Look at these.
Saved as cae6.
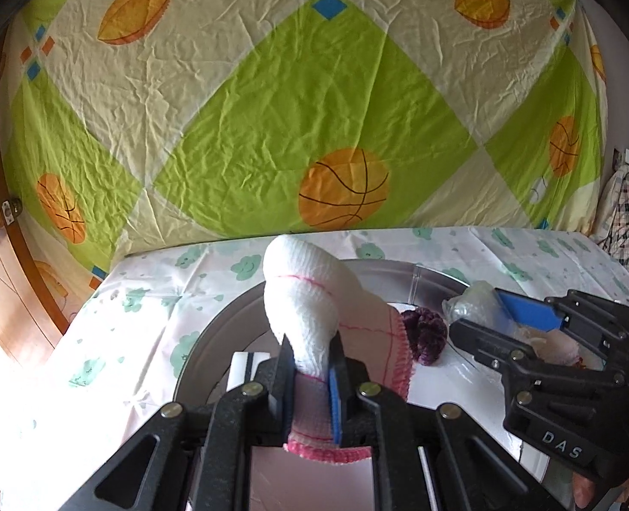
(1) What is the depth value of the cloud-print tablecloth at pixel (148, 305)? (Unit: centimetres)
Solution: Roughly 30.8cm.
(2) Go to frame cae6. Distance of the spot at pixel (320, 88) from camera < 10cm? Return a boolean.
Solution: False
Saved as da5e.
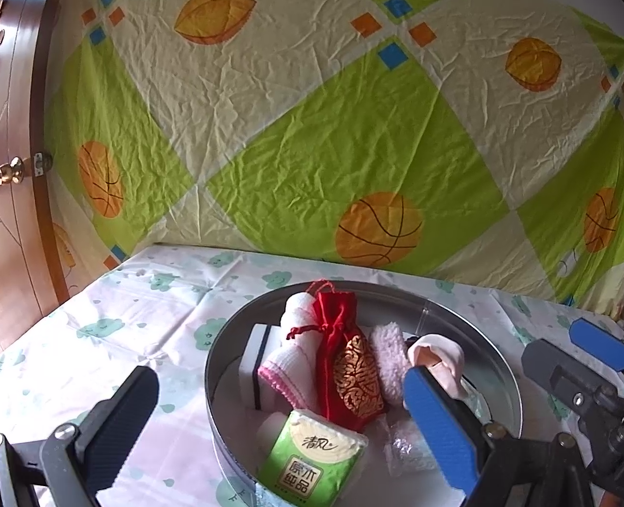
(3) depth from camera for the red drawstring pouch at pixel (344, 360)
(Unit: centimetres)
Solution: Estimated at 21.4cm.
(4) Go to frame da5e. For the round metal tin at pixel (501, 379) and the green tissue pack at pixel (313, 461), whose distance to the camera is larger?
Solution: The round metal tin, by depth.
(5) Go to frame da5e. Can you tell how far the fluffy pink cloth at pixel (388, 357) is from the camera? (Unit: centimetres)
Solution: Roughly 21.6cm from the viewpoint.
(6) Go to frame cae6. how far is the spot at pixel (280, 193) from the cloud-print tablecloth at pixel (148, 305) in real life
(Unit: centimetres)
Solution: Somewhere around 25.5cm.
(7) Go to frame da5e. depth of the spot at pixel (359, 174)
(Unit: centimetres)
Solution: The depth is 45.1cm.
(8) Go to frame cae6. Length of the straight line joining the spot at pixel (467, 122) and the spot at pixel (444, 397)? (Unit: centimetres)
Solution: Straight line: 39.8cm.
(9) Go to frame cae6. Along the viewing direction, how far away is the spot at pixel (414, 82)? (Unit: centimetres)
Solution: 30.0cm from the camera.
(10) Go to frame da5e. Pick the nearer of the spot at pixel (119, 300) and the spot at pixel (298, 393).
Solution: Should be the spot at pixel (298, 393).
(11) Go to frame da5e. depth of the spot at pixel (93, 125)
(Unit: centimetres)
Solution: It's about 43.5cm away.
